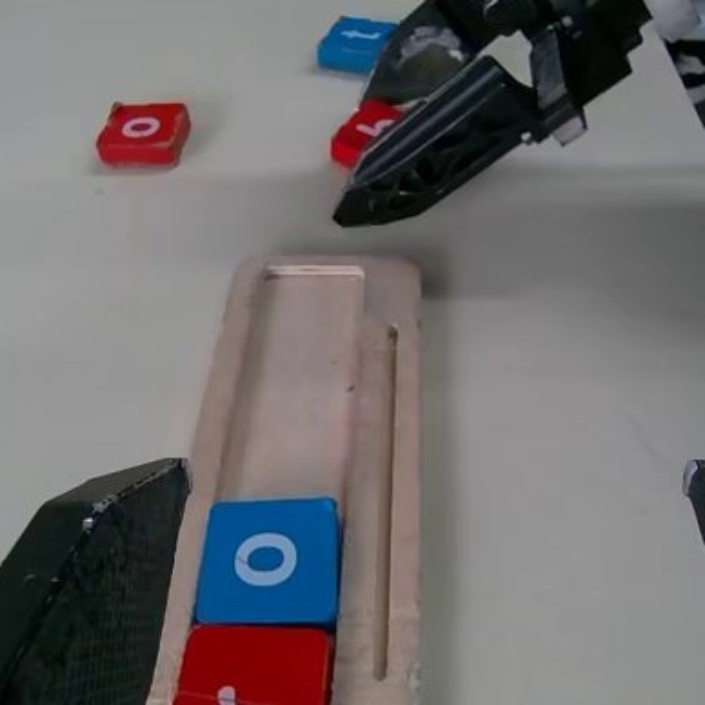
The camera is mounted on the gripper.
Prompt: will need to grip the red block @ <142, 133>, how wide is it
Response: ~1.2 inches

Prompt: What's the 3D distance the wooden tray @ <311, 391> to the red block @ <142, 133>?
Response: ~5.3 inches

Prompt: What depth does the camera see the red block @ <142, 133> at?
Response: ~10.2 inches

